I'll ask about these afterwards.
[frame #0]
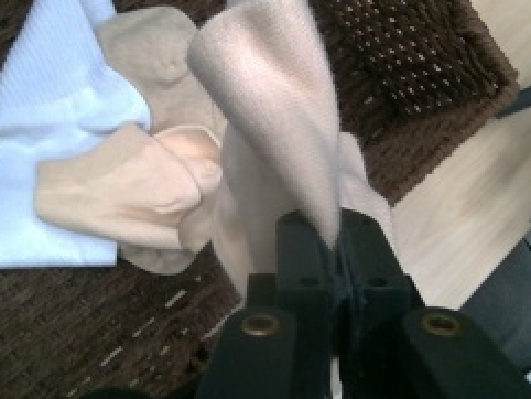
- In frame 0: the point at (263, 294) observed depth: 85 millimetres.
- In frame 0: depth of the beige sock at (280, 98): 93 millimetres.
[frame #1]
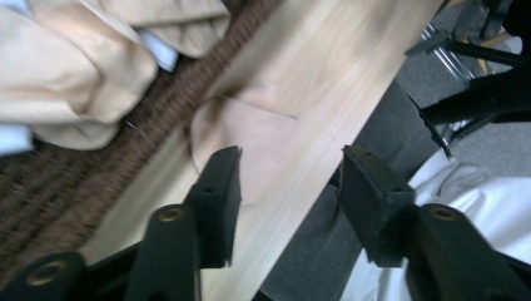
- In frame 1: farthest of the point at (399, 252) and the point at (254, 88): The point at (254, 88).
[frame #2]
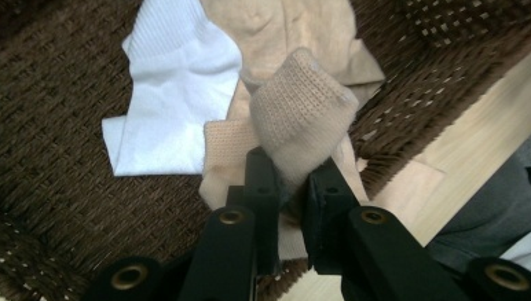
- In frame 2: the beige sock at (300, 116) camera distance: 95 millimetres.
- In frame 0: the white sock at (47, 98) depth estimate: 281 millimetres.
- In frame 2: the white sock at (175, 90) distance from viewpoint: 238 millimetres.
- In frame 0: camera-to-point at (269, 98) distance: 91 millimetres.
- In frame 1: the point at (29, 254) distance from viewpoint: 187 millimetres.
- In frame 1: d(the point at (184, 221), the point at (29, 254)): 196 millimetres.
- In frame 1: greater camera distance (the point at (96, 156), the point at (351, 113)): The point at (351, 113).
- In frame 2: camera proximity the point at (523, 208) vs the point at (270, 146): The point at (270, 146).
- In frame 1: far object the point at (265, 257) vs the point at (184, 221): The point at (265, 257).
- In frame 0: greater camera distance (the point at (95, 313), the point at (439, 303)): The point at (439, 303).
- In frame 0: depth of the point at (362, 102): 371 millimetres.
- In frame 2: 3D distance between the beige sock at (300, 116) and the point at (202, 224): 192 millimetres.
